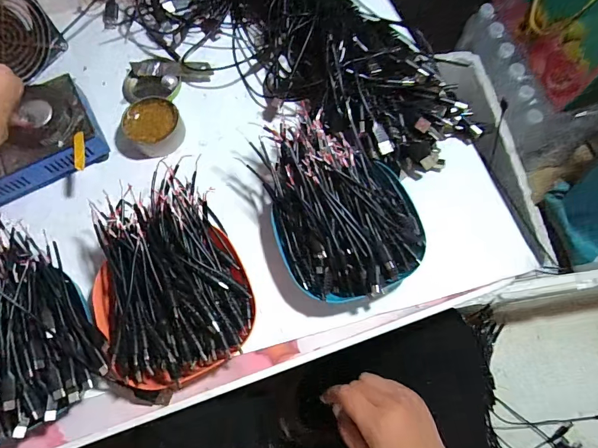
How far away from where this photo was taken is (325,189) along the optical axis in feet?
1.212

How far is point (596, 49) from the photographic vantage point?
0.649m

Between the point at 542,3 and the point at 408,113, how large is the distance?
1.845 ft

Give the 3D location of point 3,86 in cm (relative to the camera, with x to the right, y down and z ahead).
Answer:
(-23.7, -11.1, 30.9)

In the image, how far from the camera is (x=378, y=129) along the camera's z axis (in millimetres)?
393

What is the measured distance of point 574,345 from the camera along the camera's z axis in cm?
64.9

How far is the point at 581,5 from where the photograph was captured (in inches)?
25.96

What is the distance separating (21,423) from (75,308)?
0.316 ft

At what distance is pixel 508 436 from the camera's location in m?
0.632

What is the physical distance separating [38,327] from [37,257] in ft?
0.220

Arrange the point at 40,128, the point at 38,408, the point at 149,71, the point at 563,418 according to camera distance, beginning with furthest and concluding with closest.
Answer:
the point at 563,418
the point at 149,71
the point at 40,128
the point at 38,408

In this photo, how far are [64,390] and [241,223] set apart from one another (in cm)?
21.3

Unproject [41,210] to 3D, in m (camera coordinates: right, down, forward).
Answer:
(-0.266, -0.014, 0.396)

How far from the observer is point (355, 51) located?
1.389 feet

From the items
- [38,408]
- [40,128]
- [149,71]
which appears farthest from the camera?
[149,71]

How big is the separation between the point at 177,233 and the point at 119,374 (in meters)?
0.129

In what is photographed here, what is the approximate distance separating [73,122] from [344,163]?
11.28 inches

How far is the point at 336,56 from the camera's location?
407 mm

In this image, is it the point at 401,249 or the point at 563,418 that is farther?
the point at 563,418

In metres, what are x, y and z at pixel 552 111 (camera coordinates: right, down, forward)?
(0.511, -0.227, 0.774)

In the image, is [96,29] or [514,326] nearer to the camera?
[96,29]

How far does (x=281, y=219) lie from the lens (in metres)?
0.378
